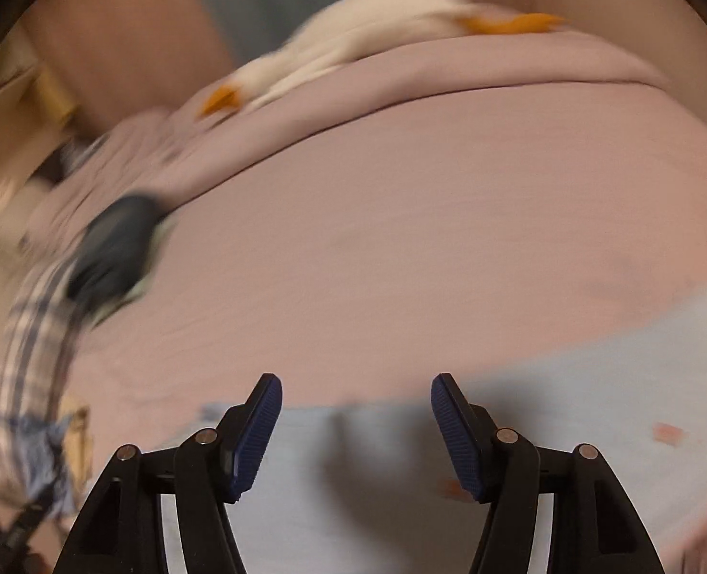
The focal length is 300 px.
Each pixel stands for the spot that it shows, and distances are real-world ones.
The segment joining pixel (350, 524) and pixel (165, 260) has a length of 46.5 cm.
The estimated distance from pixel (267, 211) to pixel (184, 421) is 26.8 cm.
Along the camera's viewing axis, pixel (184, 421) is 23.2 cm out.
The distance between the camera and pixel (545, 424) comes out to 13.3 cm.
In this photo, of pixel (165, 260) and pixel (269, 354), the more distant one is pixel (165, 260).
